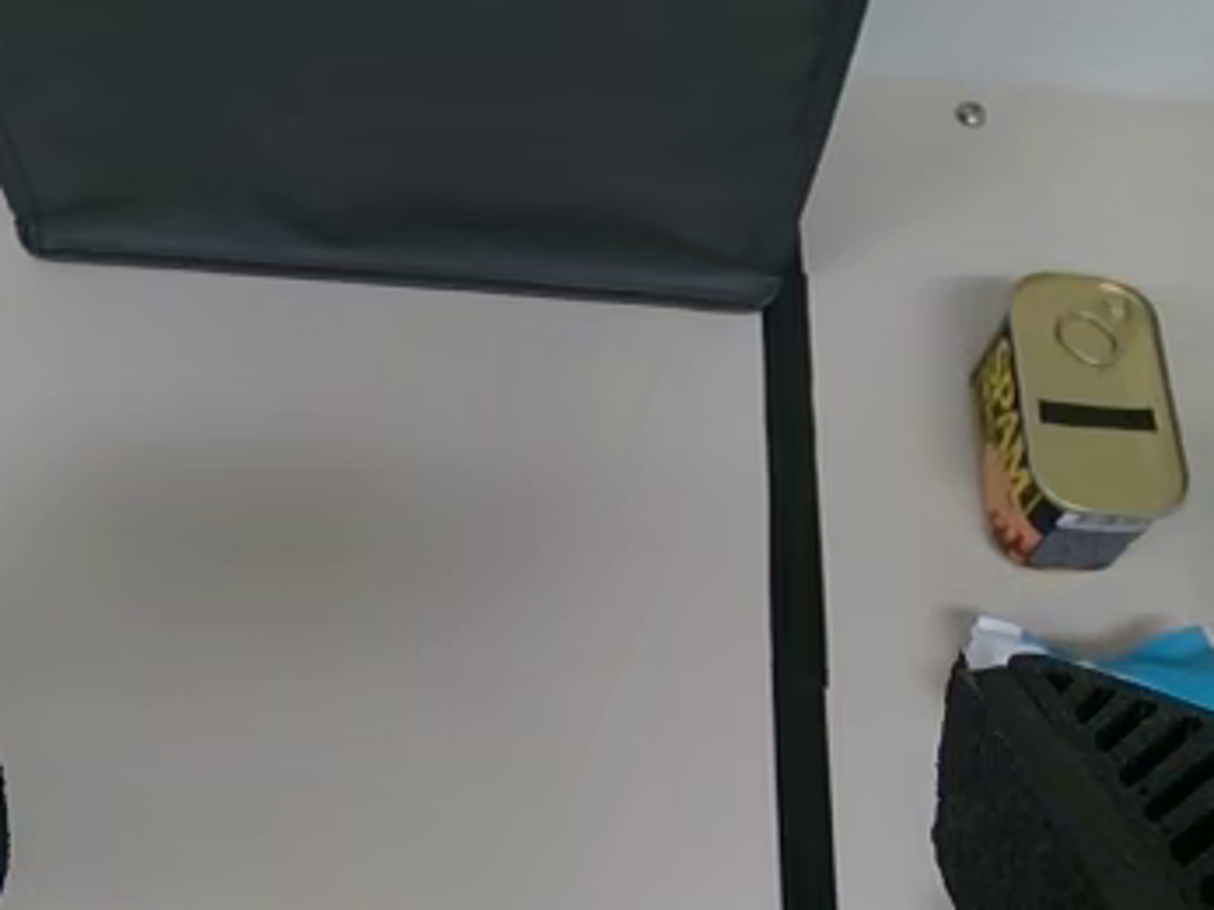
The can at <1082, 470> is roughly 6 cm across.
Measured from the camera, the can at <1082, 470> is 46 cm away.
From one end to the other, the can at <1082, 470> is roughly 11 cm.
